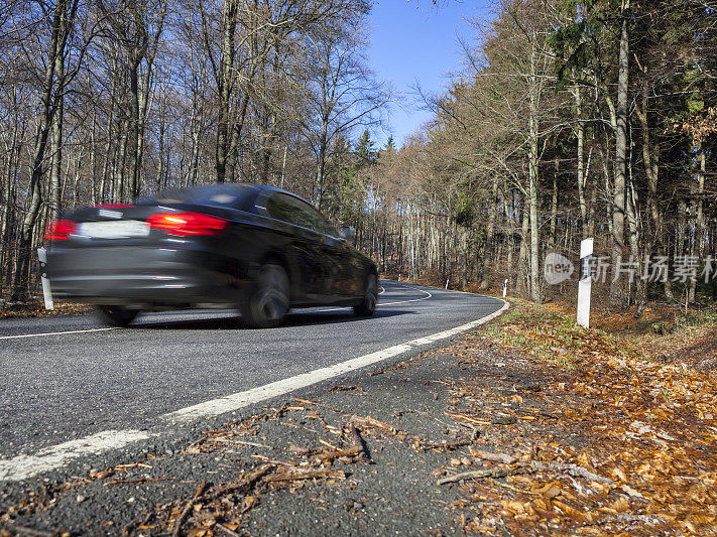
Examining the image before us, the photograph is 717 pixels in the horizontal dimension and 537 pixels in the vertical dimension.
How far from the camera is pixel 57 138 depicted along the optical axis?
644 inches

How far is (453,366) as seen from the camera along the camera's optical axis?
321 cm

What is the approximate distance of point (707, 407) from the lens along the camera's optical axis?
2480mm

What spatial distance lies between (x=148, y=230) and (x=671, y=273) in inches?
733

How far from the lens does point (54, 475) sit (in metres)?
1.25

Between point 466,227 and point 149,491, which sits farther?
point 466,227

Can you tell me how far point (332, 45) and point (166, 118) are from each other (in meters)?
6.45

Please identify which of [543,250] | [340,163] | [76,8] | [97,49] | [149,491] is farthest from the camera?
[340,163]

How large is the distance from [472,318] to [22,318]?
7.09 m

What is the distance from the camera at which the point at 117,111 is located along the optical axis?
14418 millimetres

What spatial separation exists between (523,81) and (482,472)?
19112 mm

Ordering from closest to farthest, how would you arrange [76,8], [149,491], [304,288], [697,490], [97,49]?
[149,491] → [697,490] → [304,288] → [76,8] → [97,49]

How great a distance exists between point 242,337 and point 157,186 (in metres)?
32.1

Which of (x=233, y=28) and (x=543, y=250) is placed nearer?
(x=233, y=28)

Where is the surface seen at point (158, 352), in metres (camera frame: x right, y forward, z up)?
(-1.58, 3.48, -0.66)

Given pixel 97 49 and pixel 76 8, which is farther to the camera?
pixel 97 49

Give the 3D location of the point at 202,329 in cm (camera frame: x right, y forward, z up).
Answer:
(-181, 509, -71)

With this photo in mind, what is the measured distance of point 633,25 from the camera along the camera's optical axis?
13.3 m

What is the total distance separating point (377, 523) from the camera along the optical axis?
1.14 metres

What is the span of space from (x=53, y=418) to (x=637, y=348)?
694cm

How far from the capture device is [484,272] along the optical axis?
3391 cm

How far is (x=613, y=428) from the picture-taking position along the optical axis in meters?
1.97

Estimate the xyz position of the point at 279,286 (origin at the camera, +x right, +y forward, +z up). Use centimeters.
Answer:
(-100, 558, -23)
